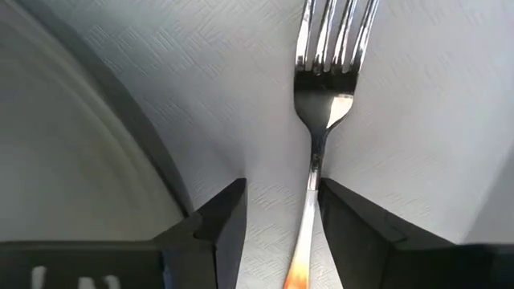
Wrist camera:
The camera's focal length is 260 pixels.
Before grasping the fork, should you move the gripper right? Yep.
Determine, in the wrist camera frame, whether the TCP must shift up or down to point straight at the fork. Up.
